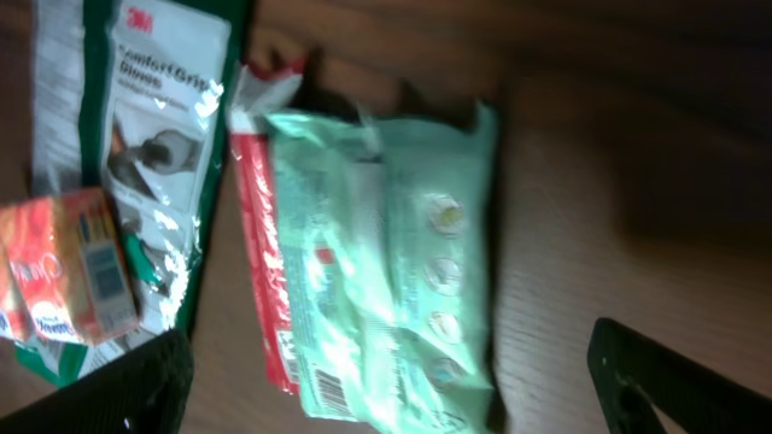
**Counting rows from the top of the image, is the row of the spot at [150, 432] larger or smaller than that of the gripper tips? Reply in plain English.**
The row number is larger for the spot at [150, 432].

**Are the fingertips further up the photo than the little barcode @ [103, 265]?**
No.

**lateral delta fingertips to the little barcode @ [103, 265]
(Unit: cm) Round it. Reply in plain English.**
Lining my fingers up with the little barcode @ [103, 265] takes a sideways move of 14cm left.

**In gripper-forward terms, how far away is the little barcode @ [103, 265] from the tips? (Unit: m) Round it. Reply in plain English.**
Along where the gripper points, the separation between its tips and the little barcode @ [103, 265] is 0.09m.

